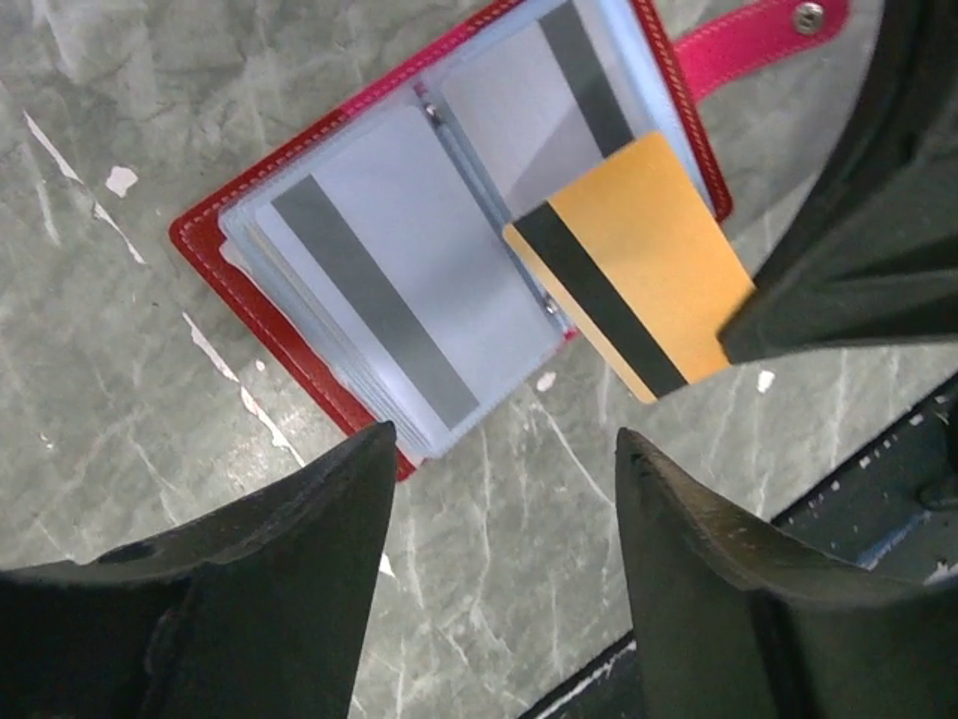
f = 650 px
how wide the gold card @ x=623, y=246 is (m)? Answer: 0.051 metres
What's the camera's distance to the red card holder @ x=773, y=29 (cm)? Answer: 21.0 centimetres
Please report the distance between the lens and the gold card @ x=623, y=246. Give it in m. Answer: 0.187 metres
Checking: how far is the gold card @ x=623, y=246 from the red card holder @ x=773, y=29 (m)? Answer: 0.095 metres
